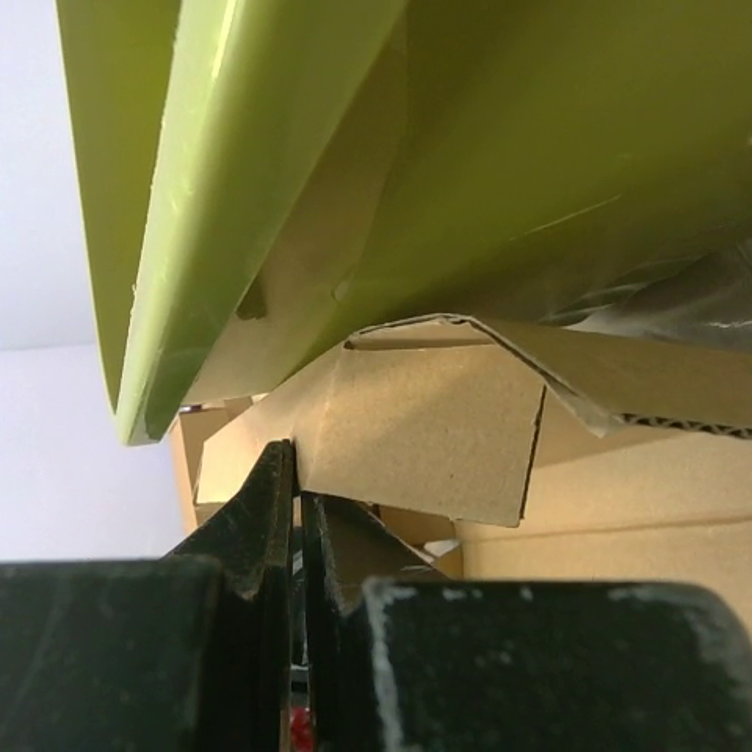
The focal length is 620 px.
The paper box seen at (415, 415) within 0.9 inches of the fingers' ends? No
